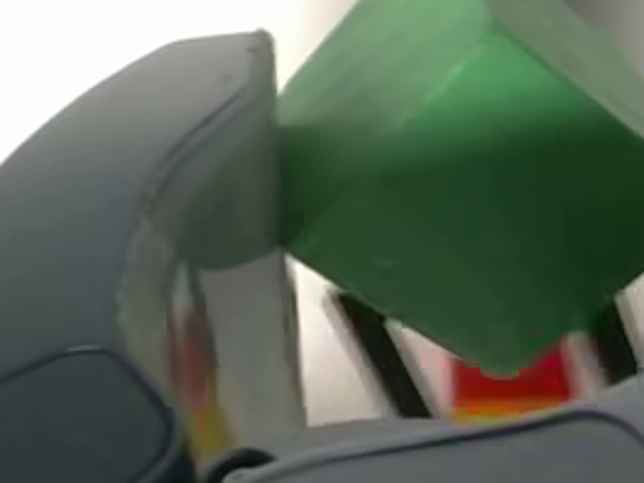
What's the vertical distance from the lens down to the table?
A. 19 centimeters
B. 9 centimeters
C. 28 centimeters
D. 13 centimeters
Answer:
C
